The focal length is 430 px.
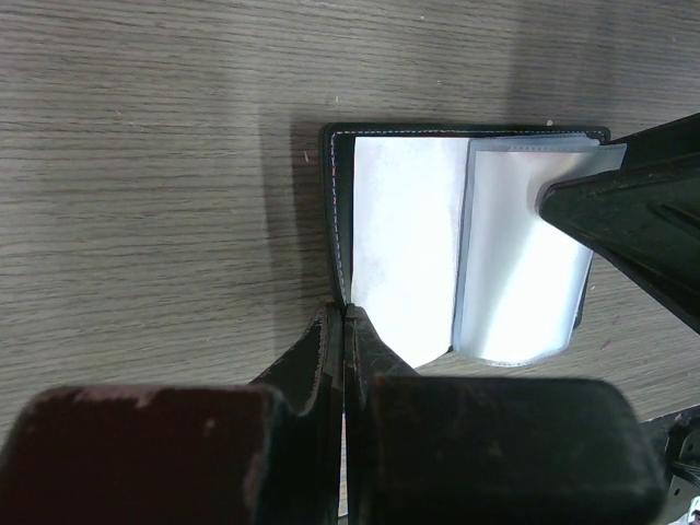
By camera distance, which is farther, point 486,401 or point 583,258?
point 583,258

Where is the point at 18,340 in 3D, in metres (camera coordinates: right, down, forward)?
(-0.108, 0.025, 0.138)

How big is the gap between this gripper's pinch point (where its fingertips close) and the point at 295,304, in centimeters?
2.9

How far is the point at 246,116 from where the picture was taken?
5.71 inches

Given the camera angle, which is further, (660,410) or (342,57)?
(660,410)

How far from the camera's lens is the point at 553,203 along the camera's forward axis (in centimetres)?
15.4

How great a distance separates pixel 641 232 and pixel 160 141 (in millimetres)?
158

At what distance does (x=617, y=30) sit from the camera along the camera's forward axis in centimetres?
19.2

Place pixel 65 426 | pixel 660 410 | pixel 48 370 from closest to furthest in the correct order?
1. pixel 65 426
2. pixel 48 370
3. pixel 660 410

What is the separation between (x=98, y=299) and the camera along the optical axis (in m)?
0.14

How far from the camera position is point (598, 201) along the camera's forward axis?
0.14m

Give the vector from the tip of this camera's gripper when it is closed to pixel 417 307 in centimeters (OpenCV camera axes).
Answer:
(3.1, 0.0, 3.0)

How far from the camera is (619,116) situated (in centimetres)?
20.7

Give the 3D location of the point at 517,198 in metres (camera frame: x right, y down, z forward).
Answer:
(0.064, -0.026, 0.165)

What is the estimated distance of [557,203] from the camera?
0.503ft

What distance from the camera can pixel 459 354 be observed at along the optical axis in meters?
0.21

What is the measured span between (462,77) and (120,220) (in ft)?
0.45

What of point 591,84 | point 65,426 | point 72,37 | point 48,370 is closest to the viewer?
point 65,426

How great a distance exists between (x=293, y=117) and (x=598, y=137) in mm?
138

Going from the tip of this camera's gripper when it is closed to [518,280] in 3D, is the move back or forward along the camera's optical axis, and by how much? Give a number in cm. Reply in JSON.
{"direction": "forward", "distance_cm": 2.6}

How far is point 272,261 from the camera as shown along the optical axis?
163 mm

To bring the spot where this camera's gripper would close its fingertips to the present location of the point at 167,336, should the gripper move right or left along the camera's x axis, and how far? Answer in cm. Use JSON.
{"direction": "left", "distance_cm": 6.3}

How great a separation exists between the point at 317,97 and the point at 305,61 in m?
0.01

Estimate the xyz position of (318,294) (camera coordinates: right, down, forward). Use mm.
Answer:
(-13, 12, 174)

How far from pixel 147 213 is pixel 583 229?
150 millimetres

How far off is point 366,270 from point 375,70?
0.242 ft

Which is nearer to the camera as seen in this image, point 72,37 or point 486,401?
point 486,401
